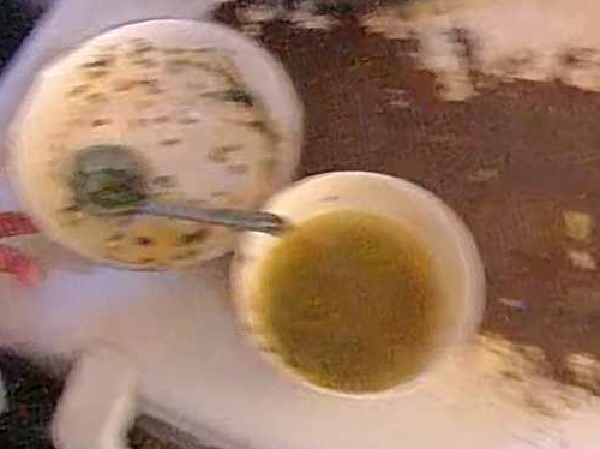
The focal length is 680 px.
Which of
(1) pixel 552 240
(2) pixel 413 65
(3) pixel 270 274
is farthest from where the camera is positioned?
(2) pixel 413 65

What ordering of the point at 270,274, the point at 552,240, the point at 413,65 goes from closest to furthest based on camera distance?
the point at 270,274, the point at 552,240, the point at 413,65

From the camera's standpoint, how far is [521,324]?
1.673 feet

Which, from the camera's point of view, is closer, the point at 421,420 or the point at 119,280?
the point at 421,420

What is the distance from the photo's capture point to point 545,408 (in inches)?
19.15

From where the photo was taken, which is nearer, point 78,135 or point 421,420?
point 421,420

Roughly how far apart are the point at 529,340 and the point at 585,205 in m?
0.120

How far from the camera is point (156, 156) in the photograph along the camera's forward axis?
56.7 centimetres

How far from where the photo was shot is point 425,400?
486 millimetres

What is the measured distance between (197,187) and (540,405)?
30.6 centimetres

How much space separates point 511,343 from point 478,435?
0.071m

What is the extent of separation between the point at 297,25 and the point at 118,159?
20.5 centimetres

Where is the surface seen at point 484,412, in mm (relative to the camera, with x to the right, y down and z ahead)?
(129, 131, 486)

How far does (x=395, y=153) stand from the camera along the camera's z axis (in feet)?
1.846

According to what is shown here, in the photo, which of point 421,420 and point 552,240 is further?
point 552,240

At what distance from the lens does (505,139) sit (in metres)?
0.565

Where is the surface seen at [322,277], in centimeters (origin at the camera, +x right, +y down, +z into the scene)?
(1.5, 3.7, 47.4)

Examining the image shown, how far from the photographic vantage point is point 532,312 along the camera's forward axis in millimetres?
513

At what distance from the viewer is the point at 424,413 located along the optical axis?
48.4cm

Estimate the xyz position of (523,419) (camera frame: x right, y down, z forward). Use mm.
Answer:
(155, 136, 484)

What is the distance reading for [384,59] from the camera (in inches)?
23.49

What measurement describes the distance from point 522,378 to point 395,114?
0.764 feet

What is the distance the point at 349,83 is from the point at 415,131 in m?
0.074
